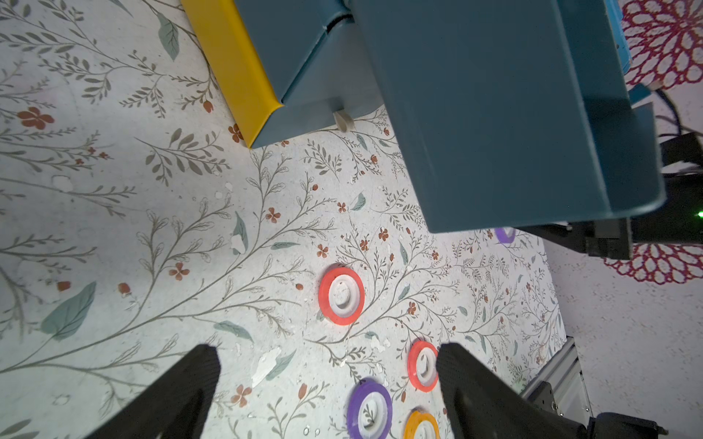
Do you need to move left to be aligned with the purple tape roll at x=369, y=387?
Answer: No
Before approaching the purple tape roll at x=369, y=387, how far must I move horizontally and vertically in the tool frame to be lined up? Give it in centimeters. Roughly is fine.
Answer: Right: 4 cm / down: 17 cm
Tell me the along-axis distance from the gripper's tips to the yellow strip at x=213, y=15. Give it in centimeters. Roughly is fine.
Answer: Roughly 16 cm
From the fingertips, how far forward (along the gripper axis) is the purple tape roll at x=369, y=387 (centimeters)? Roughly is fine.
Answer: Roughly 9 cm
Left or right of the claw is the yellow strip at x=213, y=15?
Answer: Left
